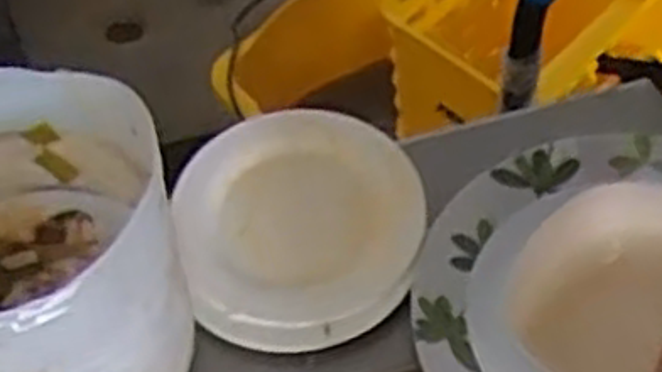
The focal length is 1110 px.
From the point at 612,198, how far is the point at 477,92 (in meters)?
0.621

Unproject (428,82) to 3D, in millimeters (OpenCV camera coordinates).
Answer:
(104, -111, 1202)

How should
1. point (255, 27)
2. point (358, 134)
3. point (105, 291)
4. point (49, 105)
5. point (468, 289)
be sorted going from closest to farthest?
point (105, 291)
point (49, 105)
point (468, 289)
point (358, 134)
point (255, 27)

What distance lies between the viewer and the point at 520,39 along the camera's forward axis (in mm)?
908

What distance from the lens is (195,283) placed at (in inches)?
24.15

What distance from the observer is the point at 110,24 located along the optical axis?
1.924 m

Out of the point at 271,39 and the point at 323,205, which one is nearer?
the point at 323,205

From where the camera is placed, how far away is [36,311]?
0.446 metres

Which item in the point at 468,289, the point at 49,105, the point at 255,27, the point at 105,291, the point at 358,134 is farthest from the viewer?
the point at 255,27

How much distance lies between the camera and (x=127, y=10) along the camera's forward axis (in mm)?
1944

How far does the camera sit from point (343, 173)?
0.673 meters

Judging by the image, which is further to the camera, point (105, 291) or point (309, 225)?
point (309, 225)

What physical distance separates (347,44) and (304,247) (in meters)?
0.967

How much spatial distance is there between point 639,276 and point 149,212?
0.277 m

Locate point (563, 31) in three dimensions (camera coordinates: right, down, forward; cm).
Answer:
(23.6, -15.7, 114.6)

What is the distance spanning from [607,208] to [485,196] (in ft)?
0.247

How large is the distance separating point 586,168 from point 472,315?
0.128 meters

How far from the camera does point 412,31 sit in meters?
1.178

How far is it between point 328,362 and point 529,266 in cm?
11.9

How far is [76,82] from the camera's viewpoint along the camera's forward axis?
54.4cm

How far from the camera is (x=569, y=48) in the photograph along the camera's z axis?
1162mm

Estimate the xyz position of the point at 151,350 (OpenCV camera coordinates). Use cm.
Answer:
(-8.6, 7.8, 52.8)

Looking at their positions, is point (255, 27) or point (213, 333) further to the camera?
point (255, 27)
